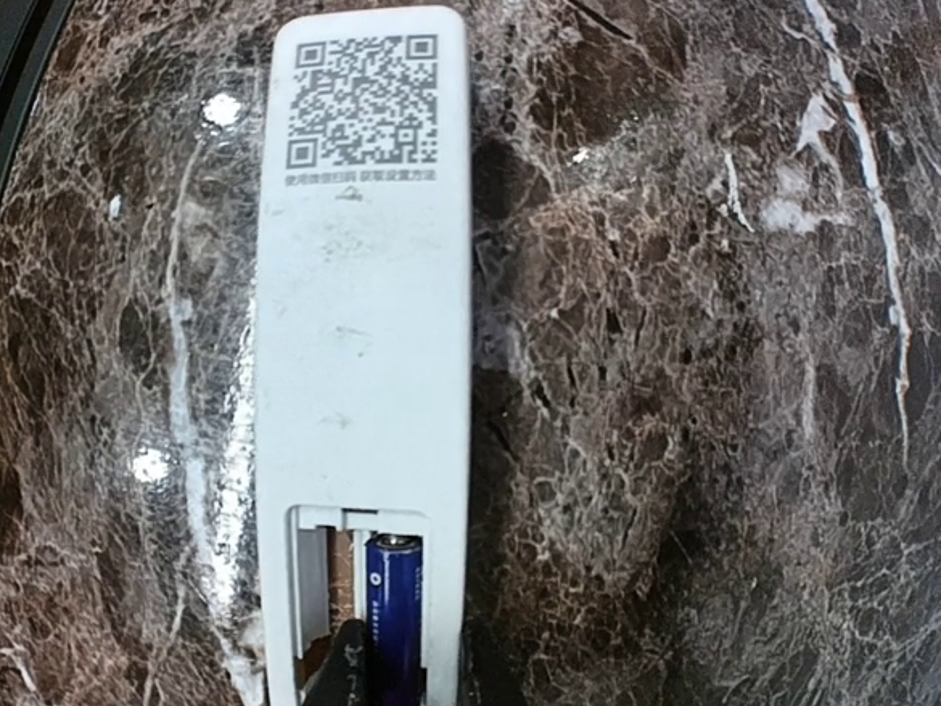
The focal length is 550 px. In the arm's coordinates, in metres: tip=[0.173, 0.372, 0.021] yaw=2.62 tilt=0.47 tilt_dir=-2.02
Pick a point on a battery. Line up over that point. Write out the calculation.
Battery: pixel (391, 610)
Spot straight below the gripper: (415, 615)
Offset right in the image ≈ -0.003 m
Offset up in the image ≈ 0.010 m
Image right, in the arm's axes = (cos(yaw), sin(yaw)) = (cos(2.62), sin(2.62)) = (-0.867, 0.498)
Image up, in the arm's axes = (-sin(yaw), cos(yaw)) = (-0.498, -0.867)
Move = offset right × image right + offset up × image up = -0.003 × (-0.867, 0.498) + 0.010 × (-0.498, -0.867) = (-0.002, -0.010) m
New position = tip + move = (0.173, 0.372) + (-0.002, -0.010) = (0.171, 0.362) m
Length of the move = √((-0.002)² + (-0.010)²) = 0.010 m
Lined up before the move (within 0.02 m)? 0.010 < 0.02, so yes
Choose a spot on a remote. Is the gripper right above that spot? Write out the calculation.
Remote: pixel (365, 296)
Spot straight below the gripper: (415, 615)
Offset right in the image ≈ -0.006 m
Offset up in the image ≈ 0.062 m
Image right, in the arm's axes = (cos(yaw), sin(yaw)) = (cos(2.62), sin(2.62)) = (-0.867, 0.498)
Image up, in the arm's axes = (-sin(yaw), cos(yaw)) = (-0.498, -0.867)
Move = offset right × image right + offset up × image up = -0.006 × (-0.867, 0.498) + 0.062 × (-0.498, -0.867) = (-0.026, -0.057) m
New position = tip + move = (0.173, 0.372) + (-0.026, -0.057) = (0.147, 0.315) m
Length of the move = √((-0.026)² + (-0.057)²) = 0.063 m
Lined up (within 0.02 m)? 0.063 ≥ 0.02, so no
